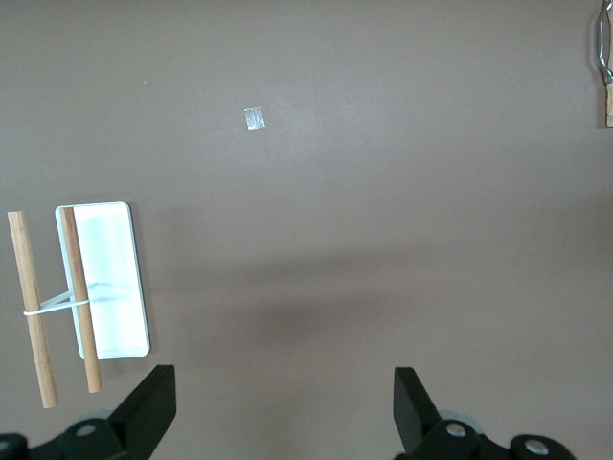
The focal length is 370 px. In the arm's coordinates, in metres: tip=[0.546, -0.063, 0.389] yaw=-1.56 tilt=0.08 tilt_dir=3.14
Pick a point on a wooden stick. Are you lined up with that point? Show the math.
Wooden stick: at (20, 234)
Where the gripper would land: (302, 230)
Offset right in the image ≈ -0.315 m
Offset up in the image ≈ 0.025 m
Image right, in the arm's axes = (cos(yaw), sin(yaw)) = (cos(-1.56), sin(-1.56)) = (0.011, -1.000)
Image up, in the arm's axes = (-sin(yaw), cos(yaw)) = (1.000, 0.011)
Move = offset right × image right + offset up × image up = -0.315 × (0.011, -1.000) + 0.025 × (1.000, 0.011) = (0.022, 0.315) m
New position = tip + move = (0.546, -0.063) + (0.022, 0.315) = (0.568, 0.252) m
Distance to move = √(0.022² + 0.315²) = 0.316 m
Lined up (within 0.02 m)? 0.316 ≥ 0.02, so no
